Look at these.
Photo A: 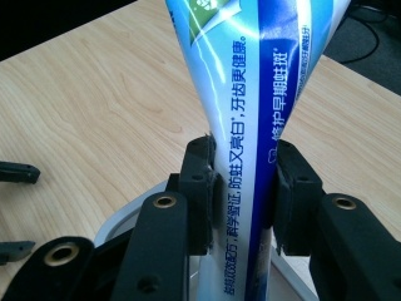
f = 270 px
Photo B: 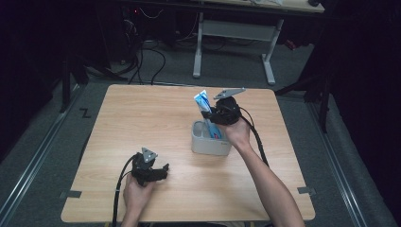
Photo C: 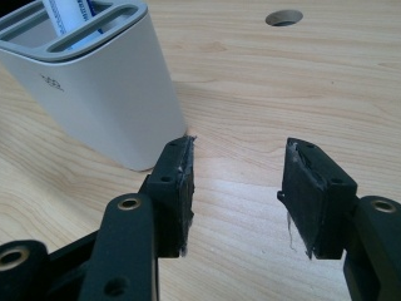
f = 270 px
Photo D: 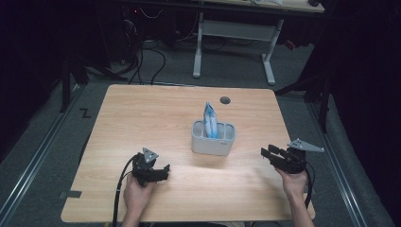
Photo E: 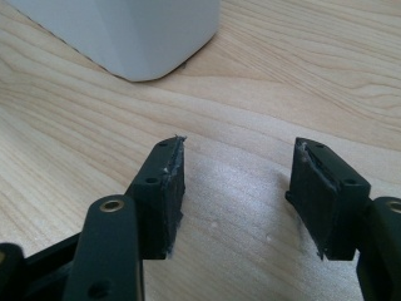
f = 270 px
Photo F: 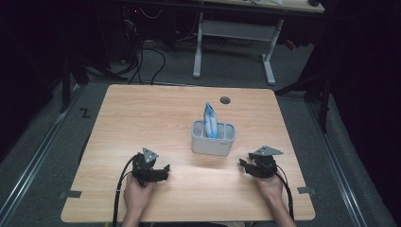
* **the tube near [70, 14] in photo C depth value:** 0.206 m
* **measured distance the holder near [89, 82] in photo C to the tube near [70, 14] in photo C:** 0.078 m
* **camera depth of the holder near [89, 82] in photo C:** 0.166 m
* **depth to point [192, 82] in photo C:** 0.312 m
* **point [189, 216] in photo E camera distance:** 0.105 m
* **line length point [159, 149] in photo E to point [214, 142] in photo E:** 0.038 m
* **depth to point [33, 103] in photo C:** 0.366 m
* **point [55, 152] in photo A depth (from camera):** 0.316 m
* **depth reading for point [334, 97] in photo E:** 0.130 m
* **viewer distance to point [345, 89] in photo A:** 0.339 m
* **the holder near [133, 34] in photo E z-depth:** 0.111 m
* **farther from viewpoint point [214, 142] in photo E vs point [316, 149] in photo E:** point [214, 142] in photo E
